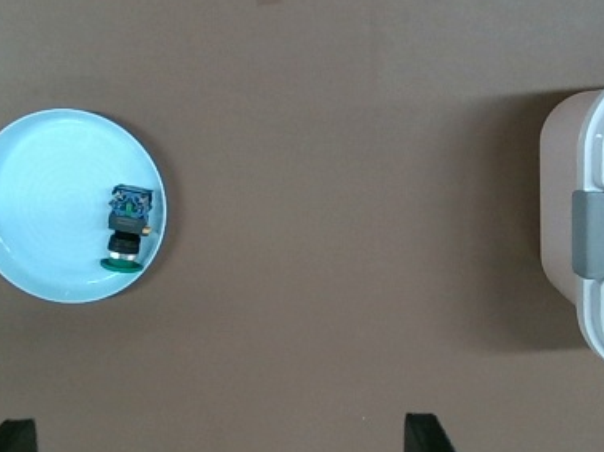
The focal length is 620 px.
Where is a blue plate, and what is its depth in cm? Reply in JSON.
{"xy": [47, 173], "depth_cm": 59.4}
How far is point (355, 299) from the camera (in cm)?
61.5
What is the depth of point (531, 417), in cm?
63.5
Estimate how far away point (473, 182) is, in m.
0.595
